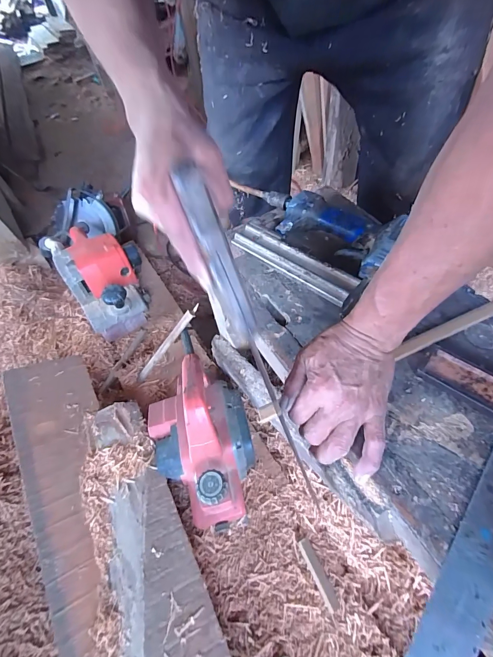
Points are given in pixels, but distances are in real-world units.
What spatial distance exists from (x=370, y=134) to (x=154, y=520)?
2.186ft

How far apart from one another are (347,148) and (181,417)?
119.8 cm

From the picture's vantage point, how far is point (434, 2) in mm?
370

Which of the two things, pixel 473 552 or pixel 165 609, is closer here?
pixel 473 552

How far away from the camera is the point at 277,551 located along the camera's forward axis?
0.456 metres

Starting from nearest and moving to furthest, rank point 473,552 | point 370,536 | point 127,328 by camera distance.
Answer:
point 473,552 → point 370,536 → point 127,328

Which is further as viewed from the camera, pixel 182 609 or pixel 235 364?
pixel 235 364

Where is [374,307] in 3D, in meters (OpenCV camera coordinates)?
(0.112, -0.019, 0.283)

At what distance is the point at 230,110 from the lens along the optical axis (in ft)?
1.703

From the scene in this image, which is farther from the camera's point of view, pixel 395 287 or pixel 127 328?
pixel 127 328

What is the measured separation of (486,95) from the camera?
0.591ft

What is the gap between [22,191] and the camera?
153.3 centimetres

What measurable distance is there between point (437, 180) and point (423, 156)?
376mm

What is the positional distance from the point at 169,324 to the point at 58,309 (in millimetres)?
347

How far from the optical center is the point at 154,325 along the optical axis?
2.636ft

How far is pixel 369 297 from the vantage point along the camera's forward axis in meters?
0.285

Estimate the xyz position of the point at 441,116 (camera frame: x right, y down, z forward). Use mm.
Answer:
(280, -304, 461)

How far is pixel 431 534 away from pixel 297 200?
0.416m

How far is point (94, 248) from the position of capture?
2.424 ft

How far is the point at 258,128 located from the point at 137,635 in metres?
0.720

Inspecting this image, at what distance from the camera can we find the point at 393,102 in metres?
0.473

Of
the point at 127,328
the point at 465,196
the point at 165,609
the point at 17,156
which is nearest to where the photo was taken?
the point at 465,196

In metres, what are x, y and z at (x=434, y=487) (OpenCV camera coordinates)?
(0.165, 0.140, 0.282)
